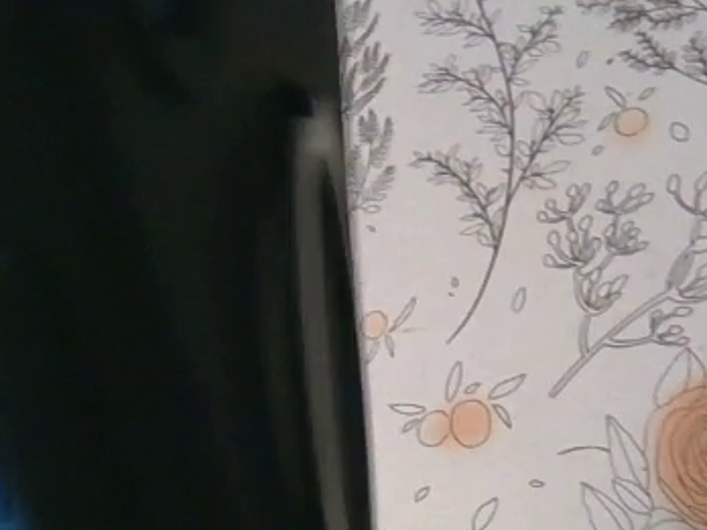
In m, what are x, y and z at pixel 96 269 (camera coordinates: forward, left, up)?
(0.051, 0.014, 0.000)

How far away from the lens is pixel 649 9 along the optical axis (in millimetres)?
252

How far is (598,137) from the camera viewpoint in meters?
0.241

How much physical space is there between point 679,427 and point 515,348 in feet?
0.153

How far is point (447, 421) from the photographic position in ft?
0.728

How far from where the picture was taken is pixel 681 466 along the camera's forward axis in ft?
0.626

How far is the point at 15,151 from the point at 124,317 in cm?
1.1

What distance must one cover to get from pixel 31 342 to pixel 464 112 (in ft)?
0.744

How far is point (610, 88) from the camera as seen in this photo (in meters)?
0.246

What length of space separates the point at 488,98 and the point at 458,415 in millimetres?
98

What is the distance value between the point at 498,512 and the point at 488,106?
0.121 meters

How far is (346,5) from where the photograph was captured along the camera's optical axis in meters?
0.309

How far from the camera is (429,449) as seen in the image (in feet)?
0.724

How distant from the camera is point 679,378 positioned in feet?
0.657

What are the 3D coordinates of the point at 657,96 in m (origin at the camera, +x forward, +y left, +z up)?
(0.238, -0.083, 0.046)

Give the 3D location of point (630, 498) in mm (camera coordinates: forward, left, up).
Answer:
(193, -64, -54)

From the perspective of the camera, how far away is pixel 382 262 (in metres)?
0.254

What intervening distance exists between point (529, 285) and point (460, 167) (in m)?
0.046
